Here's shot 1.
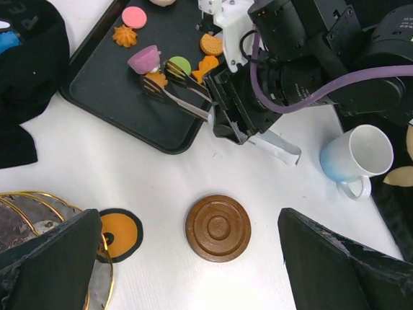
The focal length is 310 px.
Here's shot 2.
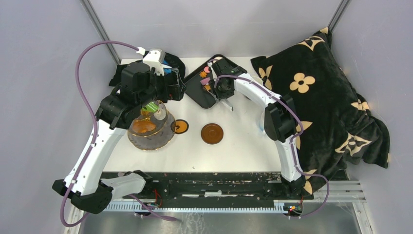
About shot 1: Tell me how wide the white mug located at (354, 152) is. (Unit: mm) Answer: ~114 millimetres.
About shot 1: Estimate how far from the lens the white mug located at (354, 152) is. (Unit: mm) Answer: ~553 millimetres.
